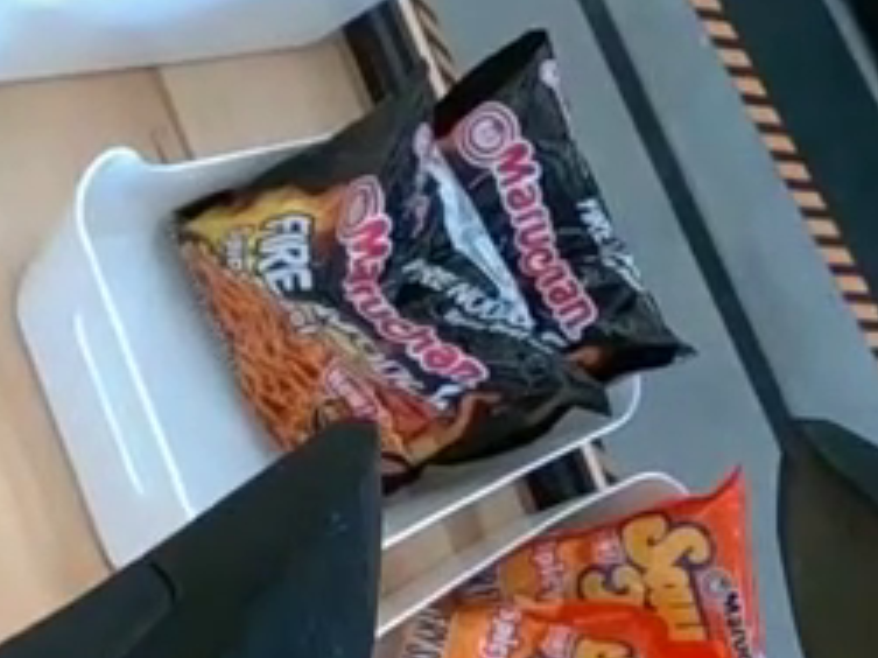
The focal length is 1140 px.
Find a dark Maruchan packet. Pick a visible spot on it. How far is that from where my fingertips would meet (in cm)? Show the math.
Where the fingertips would meet: pixel (600, 467), depth ≈ 10.9 cm
Dark Maruchan packet: pixel (501, 117), depth ≈ 38.9 cm
Forward = object depth − fingertip depth = 38.9 − 10.9 = 28.0 cm
Right of the fingertips ≈ -0.6 cm
Down from the fingertips ≈ -7.2 cm
Straight-line distance = √(forward² + right² + down²) = √(28.0² + (-0.6)² + (-7.2)²) = 28.9 cm
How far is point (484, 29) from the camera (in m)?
1.779
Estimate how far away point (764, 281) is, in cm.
203.1
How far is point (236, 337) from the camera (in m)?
0.390
